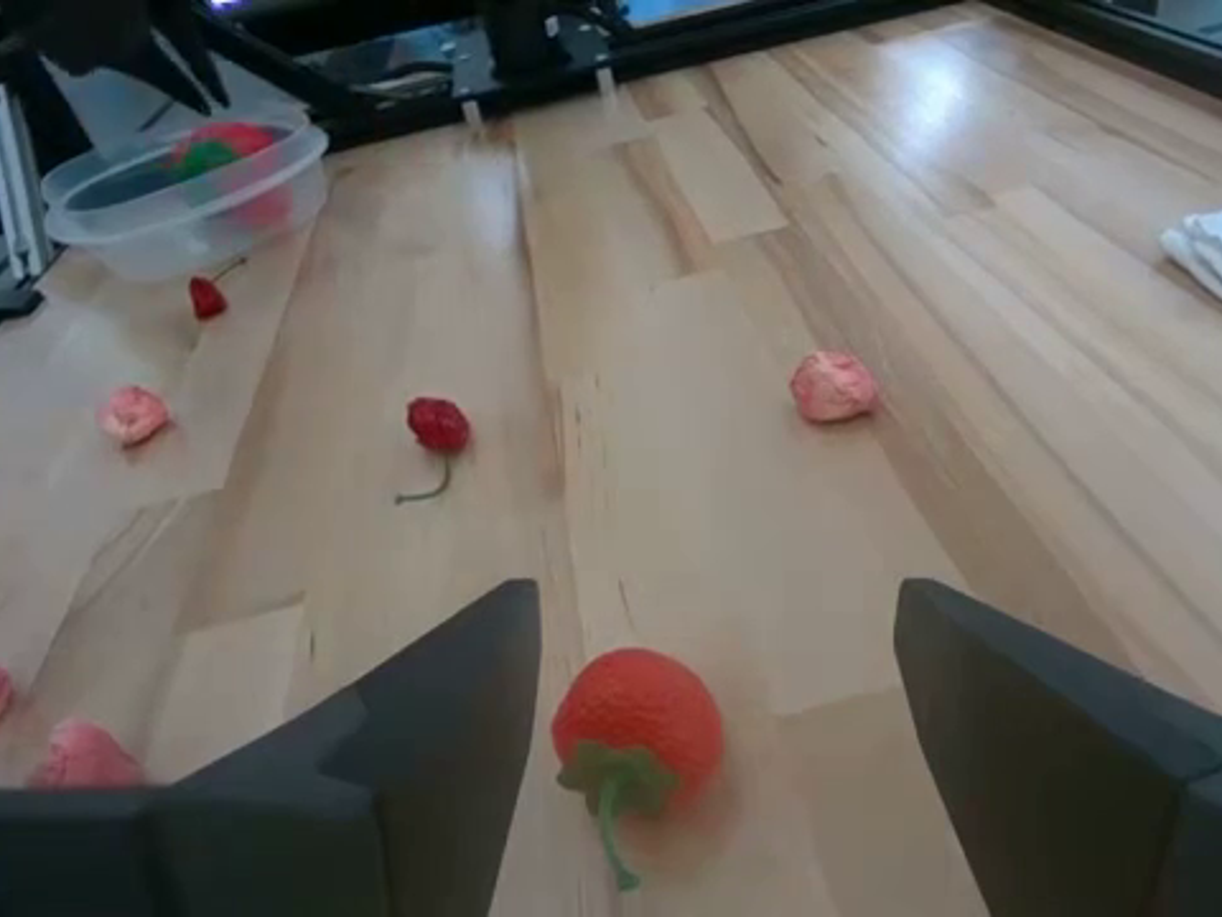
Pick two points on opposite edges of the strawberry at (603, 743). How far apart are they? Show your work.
Physical span ≈ 3.8 cm
Endpoints: (556, 711), (688, 802)
Apparent span = sqrt((688 - 556)^2 + (802 - 711)^2) = 160 px
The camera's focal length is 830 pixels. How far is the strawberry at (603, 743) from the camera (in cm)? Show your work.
Distance from the camera = focal length * physical span / apparent span = 830 * 3.8 / 160 = 19.7 cm
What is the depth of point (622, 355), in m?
0.358
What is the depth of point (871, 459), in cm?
28.0
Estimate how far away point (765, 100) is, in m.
0.563
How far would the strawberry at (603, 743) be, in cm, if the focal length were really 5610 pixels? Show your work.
Distance from the camera = focal length * physical span / apparent span = 5610 * 3.8 / 160 = 133.2 cm
